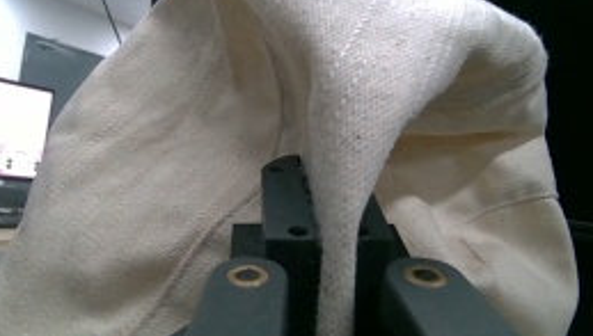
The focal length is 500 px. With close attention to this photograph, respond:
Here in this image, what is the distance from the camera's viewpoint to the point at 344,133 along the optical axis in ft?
0.288

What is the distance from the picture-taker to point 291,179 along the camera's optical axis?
10.6 centimetres

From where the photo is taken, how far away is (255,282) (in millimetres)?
72

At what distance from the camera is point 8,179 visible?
1.749 m

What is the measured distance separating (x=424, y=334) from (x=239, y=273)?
2.8 centimetres

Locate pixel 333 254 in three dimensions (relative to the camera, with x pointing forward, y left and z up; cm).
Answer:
(8.4, -0.6, -1.5)

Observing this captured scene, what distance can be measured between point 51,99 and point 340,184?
205.3cm

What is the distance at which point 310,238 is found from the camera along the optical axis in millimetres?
82

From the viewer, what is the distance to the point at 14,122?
1764 mm

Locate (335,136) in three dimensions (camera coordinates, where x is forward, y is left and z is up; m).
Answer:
(0.088, -0.007, 0.006)

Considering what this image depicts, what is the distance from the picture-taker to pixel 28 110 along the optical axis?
5.922 feet

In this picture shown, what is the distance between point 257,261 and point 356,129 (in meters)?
0.029

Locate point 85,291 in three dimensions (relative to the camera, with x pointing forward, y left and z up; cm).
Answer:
(13.1, 5.7, -3.4)

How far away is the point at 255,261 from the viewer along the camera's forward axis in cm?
7.7

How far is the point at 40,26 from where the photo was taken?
182.09 inches

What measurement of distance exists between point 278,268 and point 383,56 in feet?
0.141
